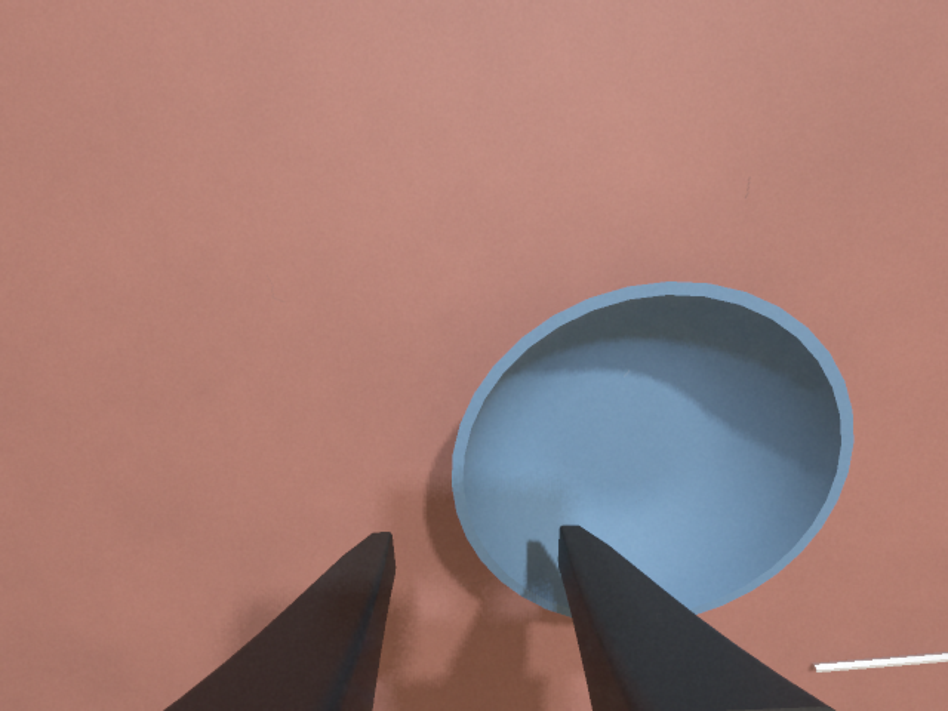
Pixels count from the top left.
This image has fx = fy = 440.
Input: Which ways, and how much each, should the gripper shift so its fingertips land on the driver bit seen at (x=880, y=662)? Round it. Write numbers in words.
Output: right sixteen centimetres, down eight centimetres, forward three centimetres
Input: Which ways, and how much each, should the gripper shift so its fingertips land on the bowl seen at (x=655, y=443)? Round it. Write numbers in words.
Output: right six centimetres, up two centimetres, forward three centimetres
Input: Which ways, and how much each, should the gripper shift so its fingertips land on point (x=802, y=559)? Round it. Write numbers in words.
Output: right twelve centimetres, down three centimetres, forward three centimetres
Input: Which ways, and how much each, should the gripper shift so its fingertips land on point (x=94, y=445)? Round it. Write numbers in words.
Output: left twelve centimetres, up one centimetre, forward three centimetres
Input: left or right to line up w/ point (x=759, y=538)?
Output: right
